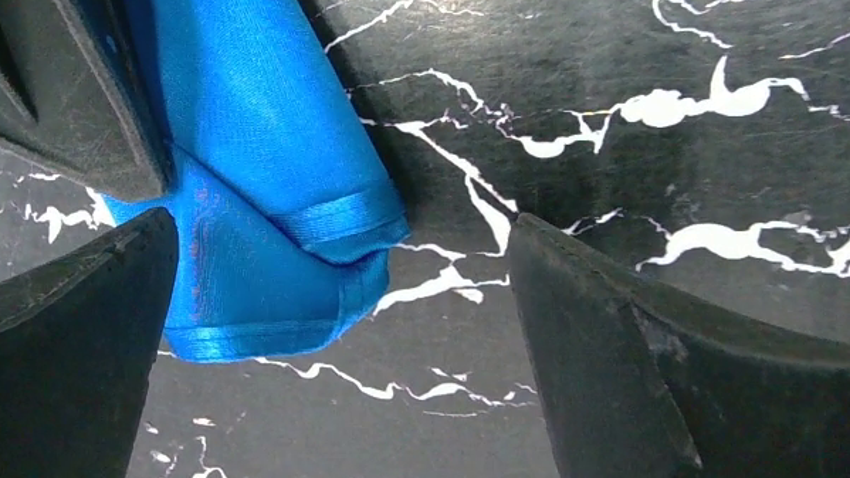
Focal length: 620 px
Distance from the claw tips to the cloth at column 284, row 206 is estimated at 1.4cm.
